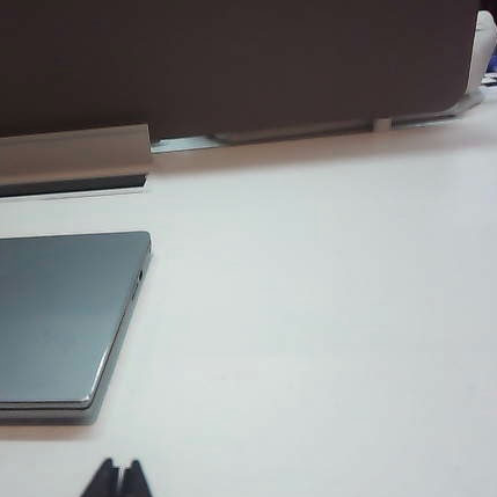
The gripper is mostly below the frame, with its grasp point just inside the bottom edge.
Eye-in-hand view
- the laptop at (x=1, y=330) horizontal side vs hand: left
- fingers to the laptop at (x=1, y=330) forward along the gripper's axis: 24 centimeters
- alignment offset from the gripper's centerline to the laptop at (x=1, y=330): 12 centimeters to the left; 15 centimeters down
